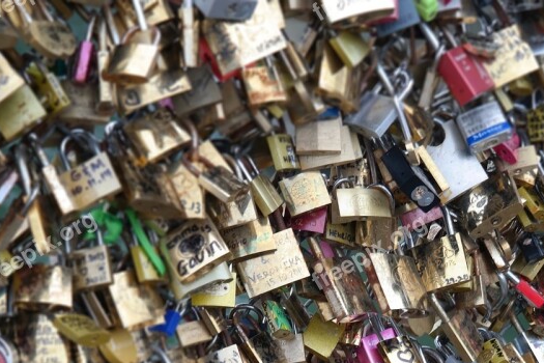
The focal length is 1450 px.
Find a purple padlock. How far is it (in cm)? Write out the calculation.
Pixel: (84, 55)
Edge pixels: (78, 82), (93, 18)
Size in the image = √((93 - 78)² + (82 - 18)²) = 66 px
True size ≈ 4.8 cm
Depth = focal length × true size / size in the image = 1450 × 4.8 / 66 = 105.5 cm
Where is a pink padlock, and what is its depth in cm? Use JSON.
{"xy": [376, 359], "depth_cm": 118.2}
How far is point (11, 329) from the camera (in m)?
1.059
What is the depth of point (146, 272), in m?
1.088
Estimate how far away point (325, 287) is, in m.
1.149
